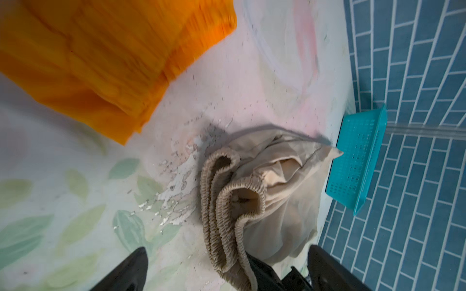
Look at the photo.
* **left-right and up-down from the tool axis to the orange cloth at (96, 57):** Left 70mm, then up 93mm
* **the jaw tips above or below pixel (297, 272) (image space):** Above
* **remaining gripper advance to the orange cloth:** 41mm
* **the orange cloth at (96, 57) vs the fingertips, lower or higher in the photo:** Higher
